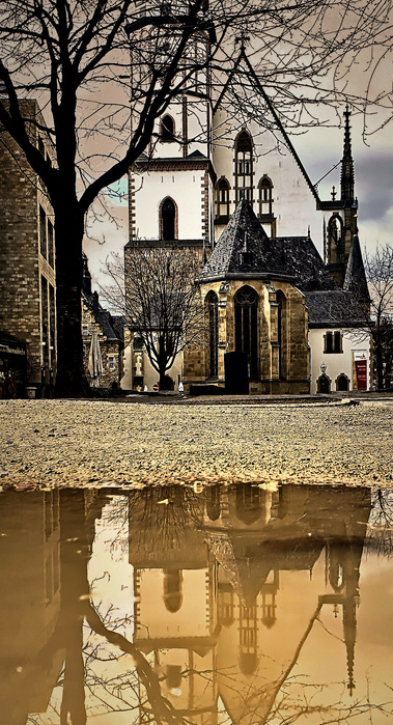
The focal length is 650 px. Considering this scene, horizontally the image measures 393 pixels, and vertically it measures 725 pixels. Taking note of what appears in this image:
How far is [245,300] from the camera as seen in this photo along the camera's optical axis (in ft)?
148

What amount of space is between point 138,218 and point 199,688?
58.1 m

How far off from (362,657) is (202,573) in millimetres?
763

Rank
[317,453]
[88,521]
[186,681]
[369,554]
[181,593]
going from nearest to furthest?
1. [186,681]
2. [181,593]
3. [369,554]
4. [88,521]
5. [317,453]

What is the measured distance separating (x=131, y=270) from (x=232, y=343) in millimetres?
8753

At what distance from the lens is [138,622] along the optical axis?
165 centimetres

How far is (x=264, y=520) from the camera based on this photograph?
2.88 metres

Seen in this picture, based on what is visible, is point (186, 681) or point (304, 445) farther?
point (304, 445)

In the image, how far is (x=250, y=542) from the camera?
97.9 inches

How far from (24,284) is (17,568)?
28.4m

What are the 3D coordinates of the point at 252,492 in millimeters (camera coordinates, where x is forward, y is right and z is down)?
(3601, 316, 732)

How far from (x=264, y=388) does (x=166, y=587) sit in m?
43.9

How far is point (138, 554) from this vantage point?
2.33m

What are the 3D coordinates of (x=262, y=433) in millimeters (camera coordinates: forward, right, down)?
(6079, 629, 671)

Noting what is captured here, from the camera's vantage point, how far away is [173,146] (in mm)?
57065

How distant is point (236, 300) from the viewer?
45.0m

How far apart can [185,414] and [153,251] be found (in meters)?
45.0

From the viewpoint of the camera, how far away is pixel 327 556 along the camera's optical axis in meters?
2.26

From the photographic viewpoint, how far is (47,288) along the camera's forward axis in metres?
32.3

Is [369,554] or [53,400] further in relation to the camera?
[53,400]

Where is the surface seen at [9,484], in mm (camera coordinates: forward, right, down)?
(3911, -1124, 742)

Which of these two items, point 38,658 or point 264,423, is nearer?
point 38,658

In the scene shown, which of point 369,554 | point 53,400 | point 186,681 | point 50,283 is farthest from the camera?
point 50,283
